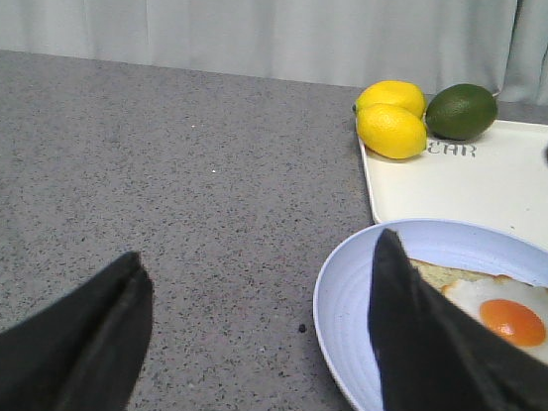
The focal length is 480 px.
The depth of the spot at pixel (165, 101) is 24.8 in.
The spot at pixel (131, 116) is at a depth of 23.2 in.
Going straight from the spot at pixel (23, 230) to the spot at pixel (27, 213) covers 0.9 in.
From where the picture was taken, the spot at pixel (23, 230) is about 16.0 in away.
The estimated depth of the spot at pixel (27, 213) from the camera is 16.7 in.
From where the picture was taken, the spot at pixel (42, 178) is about 18.4 in away.
